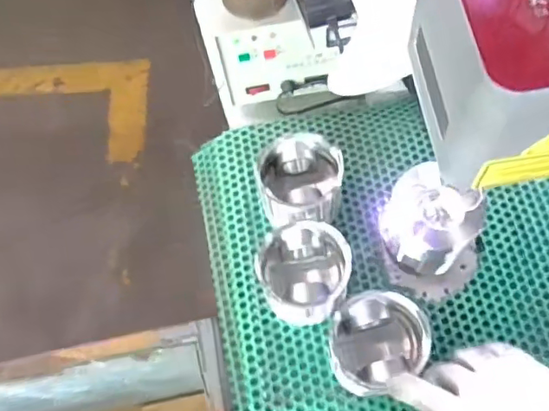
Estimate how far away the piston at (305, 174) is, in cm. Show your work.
Opposite edges: (299, 132), (299, 220)
Physical span ≈ 9.9 cm
Span in the image = 220 - 132 = 88 px
Focal length ≈ 550 px
Depth = focal length × physical span / span in the image = 550 × 9.9 / 88 = 61.9 cm
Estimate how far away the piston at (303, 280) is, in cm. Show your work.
Opposite edges: (303, 220), (303, 327)
Physical span ≈ 11.3 cm
Span in the image = 327 - 220 = 107 px
Depth = focal length × physical span / span in the image = 550 × 11.3 / 107 = 58.1 cm
